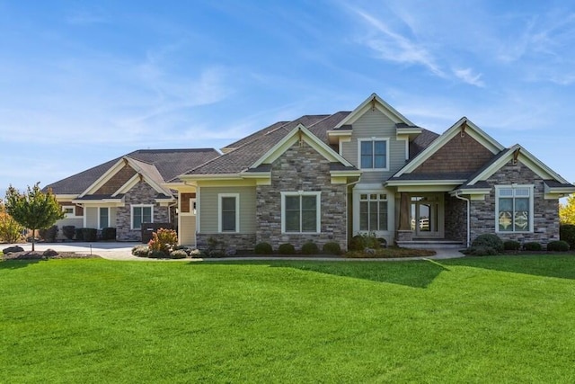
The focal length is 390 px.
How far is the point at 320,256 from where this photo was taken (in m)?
16.0

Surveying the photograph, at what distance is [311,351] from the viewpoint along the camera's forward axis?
19.0 ft

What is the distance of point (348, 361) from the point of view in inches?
213

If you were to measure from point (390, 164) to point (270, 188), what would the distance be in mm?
7218

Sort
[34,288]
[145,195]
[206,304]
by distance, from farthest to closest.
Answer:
1. [145,195]
2. [34,288]
3. [206,304]

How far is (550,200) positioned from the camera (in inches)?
709

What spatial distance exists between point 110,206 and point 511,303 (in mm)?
25714

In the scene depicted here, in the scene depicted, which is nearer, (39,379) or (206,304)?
(39,379)

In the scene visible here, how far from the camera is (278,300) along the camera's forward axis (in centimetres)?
864

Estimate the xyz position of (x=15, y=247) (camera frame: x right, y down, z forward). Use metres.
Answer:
(-12.50, 2.56, 18.16)

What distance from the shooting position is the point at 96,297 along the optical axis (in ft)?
30.3

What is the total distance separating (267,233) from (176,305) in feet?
29.5

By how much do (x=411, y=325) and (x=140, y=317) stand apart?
5.06 m

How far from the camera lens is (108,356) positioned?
573cm

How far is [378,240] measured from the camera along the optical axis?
19.0 meters

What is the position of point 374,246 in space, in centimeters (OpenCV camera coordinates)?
(381, 241, 1733)

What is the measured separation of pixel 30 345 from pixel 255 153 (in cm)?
1460

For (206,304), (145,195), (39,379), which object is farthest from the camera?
(145,195)

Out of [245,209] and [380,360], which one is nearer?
[380,360]

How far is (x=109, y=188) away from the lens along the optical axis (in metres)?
28.1

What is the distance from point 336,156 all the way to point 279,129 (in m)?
7.46

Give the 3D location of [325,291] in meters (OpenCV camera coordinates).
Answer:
(0.92, 2.40, 9.51)

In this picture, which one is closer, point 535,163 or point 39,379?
point 39,379
